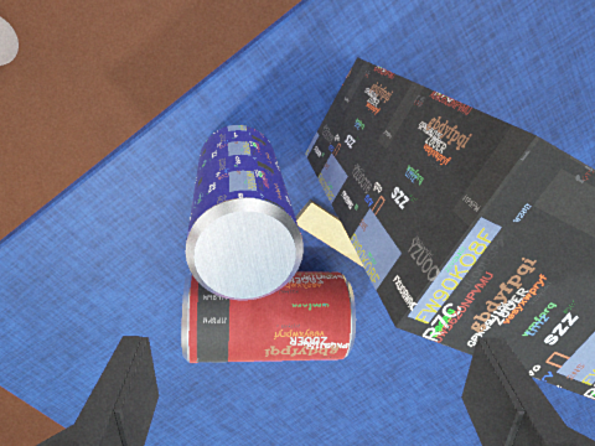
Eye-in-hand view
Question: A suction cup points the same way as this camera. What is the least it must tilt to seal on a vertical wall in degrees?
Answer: 62

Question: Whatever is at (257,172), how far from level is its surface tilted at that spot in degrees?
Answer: 90

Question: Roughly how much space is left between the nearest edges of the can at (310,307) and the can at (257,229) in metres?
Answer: 0.052

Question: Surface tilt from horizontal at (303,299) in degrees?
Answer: 58

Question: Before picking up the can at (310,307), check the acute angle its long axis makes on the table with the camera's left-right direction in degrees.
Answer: 5

